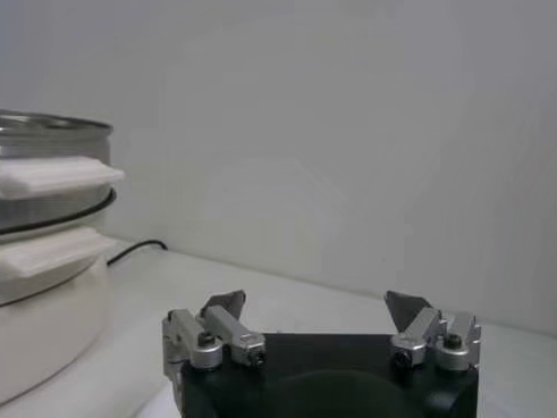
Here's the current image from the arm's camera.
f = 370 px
Operator: Which of point (427, 174) and point (494, 383) is the camera farther from?
Robot: point (427, 174)
Operator: Between point (463, 400) and point (489, 186), what's the distance? Answer in centimetres.
Robot: approximately 41.4 cm
Operator: Of point (267, 199) and point (231, 367), which one is farther from the camera?
Robot: point (267, 199)
Operator: Of point (463, 400) and point (489, 186), which has the smaller depth?
Robot: point (463, 400)
Operator: Could you estimate how far point (445, 181) is from the camera? Answer in centimetres.
Robot: approximately 48.8 cm
